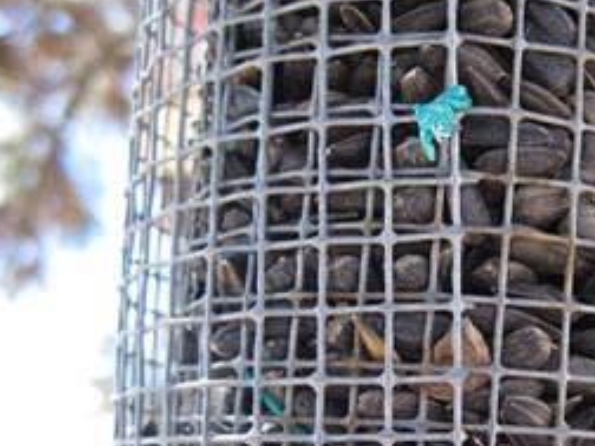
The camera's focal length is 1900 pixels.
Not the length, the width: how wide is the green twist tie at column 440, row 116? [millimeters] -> around 8 mm
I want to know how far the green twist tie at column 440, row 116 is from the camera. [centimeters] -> around 31.6 cm
